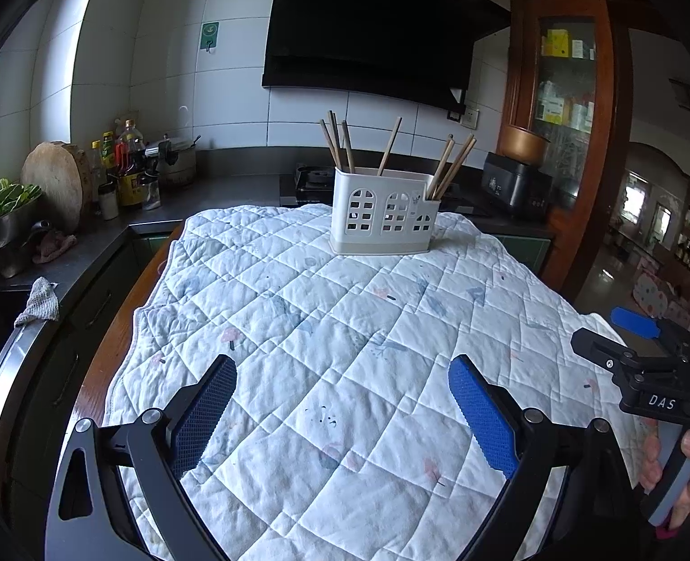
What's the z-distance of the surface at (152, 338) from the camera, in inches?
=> That's 10.3 inches.
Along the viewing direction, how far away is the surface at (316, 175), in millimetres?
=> Maybe 876 millimetres.
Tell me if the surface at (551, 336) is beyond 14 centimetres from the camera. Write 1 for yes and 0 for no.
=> 1
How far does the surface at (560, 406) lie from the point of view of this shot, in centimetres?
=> I'd estimate 22.9 centimetres.
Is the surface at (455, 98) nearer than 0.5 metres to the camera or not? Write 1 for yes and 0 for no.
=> 0
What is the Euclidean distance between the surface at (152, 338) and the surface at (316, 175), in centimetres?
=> I'd say 75.3 centimetres.
